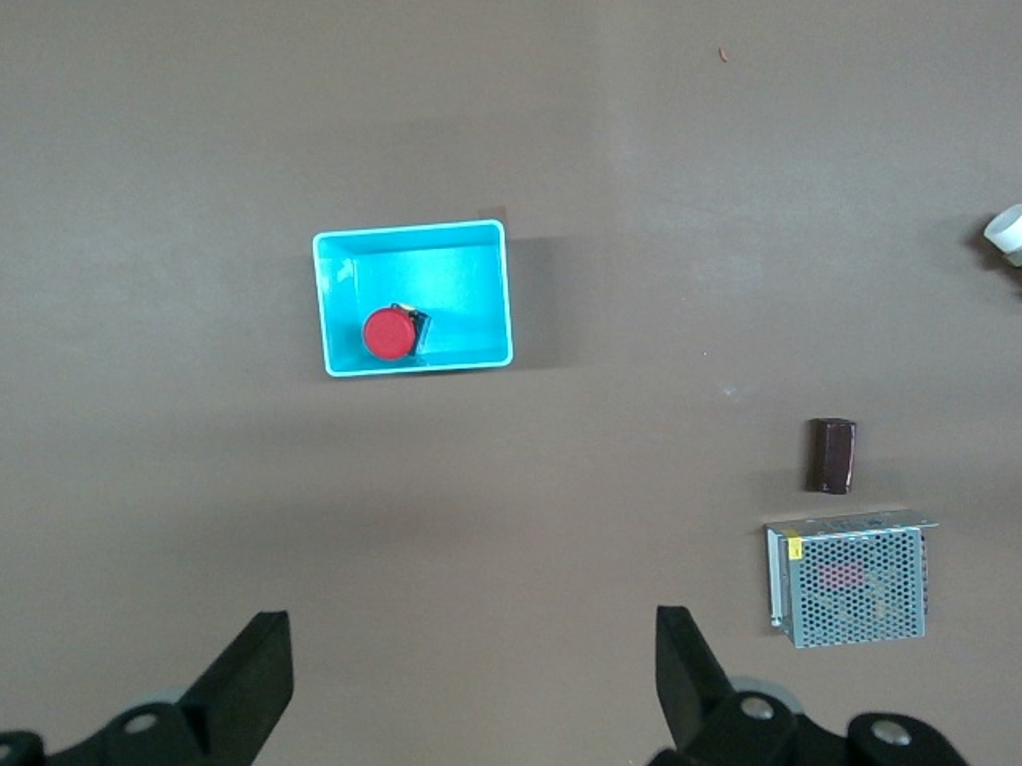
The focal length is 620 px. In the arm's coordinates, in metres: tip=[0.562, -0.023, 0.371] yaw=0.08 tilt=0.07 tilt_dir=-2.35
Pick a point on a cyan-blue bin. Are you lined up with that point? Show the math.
Cyan-blue bin: at (444, 270)
Going straight down, the gripper lands at: (526, 402)
Error right in the picture ≈ -0.069 m
Error up in the picture ≈ 0.117 m
Picture right, in the arm's axes = (cos(yaw), sin(yaw)) = (cos(0.08), sin(0.08)) = (0.997, 0.080)
Picture up, in the arm's axes = (-sin(yaw), cos(yaw)) = (-0.080, 0.997)
Move = error right · picture right + error up · picture up = -0.069 · (0.997, 0.080) + 0.117 · (-0.080, 0.997) = (-0.078, 0.111) m
Goal = tip + move = (0.562, -0.023) + (-0.078, 0.111) = (0.484, 0.088) m
Length of the move = √((-0.078)² + 0.111²) = 0.136 m
Lined up (within 0.02 m)? 0.136 ≥ 0.02, so no
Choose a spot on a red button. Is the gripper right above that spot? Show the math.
Red button: at (388, 331)
Going straight down, the gripper lands at: (526, 402)
Error right in the picture ≈ -0.100 m
Error up in the picture ≈ 0.067 m
Picture right, in the arm's axes = (cos(yaw), sin(yaw)) = (cos(0.08), sin(0.08)) = (0.997, 0.080)
Picture up, in the arm's axes = (-sin(yaw), cos(yaw)) = (-0.080, 0.997)
Move = error right · picture right + error up · picture up = -0.100 · (0.997, 0.080) + 0.067 · (-0.080, 0.997) = (-0.105, 0.059) m
Goal = tip + move = (0.562, -0.023) + (-0.105, 0.059) = (0.457, 0.036) m
Length of the move = √((-0.105)² + 0.059²) = 0.120 m
Lined up (within 0.02 m)? 0.120 ≥ 0.02, so no
